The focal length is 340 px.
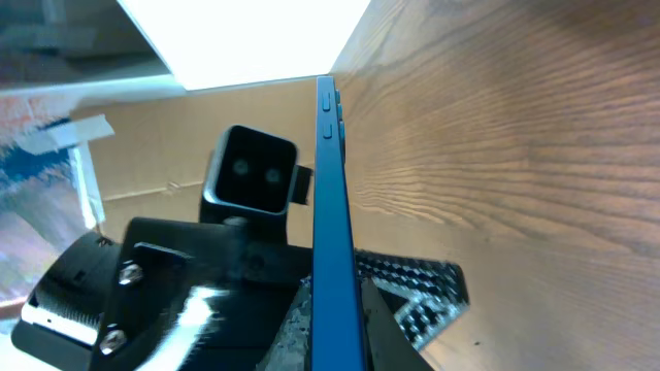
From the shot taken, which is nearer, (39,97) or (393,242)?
(393,242)

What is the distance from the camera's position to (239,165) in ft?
0.564

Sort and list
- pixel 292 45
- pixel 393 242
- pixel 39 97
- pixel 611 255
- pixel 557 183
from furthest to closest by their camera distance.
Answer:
pixel 39 97 > pixel 292 45 > pixel 393 242 > pixel 557 183 > pixel 611 255

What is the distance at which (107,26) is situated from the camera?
2.321 feet

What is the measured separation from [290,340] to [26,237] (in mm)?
889

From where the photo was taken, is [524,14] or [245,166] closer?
[245,166]

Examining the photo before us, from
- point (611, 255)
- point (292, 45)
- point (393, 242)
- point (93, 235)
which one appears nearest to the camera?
point (93, 235)

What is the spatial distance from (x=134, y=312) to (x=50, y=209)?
0.790 metres

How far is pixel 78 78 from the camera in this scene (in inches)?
28.35

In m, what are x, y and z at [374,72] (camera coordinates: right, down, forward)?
(0.080, -0.186, 0.558)

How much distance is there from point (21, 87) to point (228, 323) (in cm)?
86.0

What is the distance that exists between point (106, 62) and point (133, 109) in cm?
11.8

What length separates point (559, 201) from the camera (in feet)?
0.841

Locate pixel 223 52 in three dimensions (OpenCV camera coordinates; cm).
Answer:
(-19.9, -25.3, 64.1)

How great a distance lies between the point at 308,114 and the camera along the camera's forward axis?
854 millimetres

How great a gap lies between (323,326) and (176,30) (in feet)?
1.969

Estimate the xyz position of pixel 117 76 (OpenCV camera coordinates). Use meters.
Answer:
(-0.467, -0.238, 0.738)

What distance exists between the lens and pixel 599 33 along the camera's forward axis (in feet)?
0.677

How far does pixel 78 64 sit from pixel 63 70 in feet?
0.107

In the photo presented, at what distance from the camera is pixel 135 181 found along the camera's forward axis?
75.1cm

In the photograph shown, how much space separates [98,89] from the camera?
2.394ft

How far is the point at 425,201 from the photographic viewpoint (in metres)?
0.466

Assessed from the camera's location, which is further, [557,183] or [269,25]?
[269,25]
